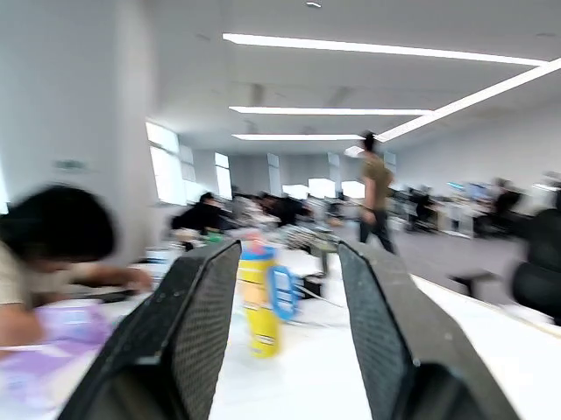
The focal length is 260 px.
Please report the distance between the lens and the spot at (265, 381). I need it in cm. 41
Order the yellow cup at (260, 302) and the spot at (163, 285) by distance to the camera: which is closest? spot at (163, 285)
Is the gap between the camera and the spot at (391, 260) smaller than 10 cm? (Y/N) Y
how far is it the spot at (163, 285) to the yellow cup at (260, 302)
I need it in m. 0.43
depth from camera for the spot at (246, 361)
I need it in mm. 458
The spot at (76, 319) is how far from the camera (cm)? 48
